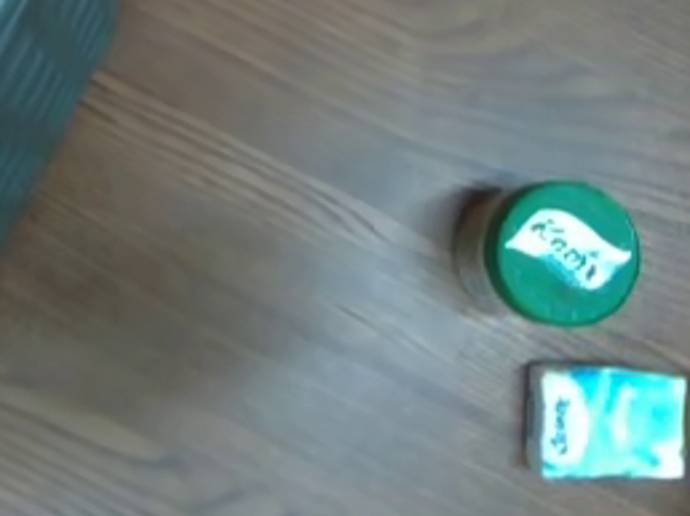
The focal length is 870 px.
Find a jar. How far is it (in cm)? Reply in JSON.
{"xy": [546, 239], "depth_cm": 38.8}
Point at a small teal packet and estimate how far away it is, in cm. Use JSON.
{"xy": [605, 413], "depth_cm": 43.6}
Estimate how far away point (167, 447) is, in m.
0.453
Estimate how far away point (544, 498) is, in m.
0.457
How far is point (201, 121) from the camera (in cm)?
47.4
